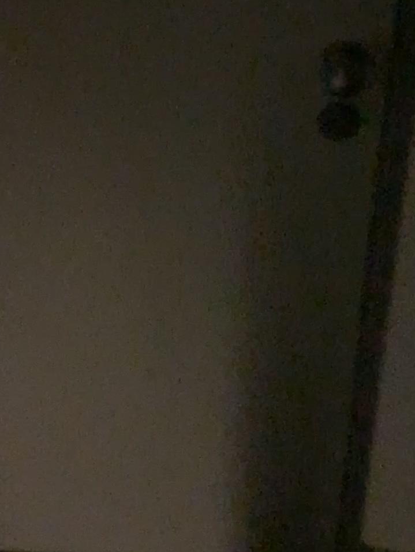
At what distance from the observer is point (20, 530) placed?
69.5 inches

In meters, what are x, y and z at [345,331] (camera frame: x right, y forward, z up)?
(0.21, 1.42, -0.08)

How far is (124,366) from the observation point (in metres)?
1.49

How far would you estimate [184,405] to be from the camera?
1.54m

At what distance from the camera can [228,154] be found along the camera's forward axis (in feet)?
4.08

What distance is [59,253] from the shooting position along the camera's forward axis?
1364 mm

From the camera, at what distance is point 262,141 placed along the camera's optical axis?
1.23m

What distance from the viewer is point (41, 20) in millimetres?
1143

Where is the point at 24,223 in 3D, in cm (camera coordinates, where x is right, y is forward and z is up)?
(-26, 133, 7)

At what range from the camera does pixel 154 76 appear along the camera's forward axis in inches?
46.5

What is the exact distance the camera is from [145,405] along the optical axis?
154cm

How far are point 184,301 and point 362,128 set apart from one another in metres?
0.38

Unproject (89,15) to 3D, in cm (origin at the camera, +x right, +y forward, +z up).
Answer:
(-15, 114, 32)

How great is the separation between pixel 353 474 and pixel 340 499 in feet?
0.22
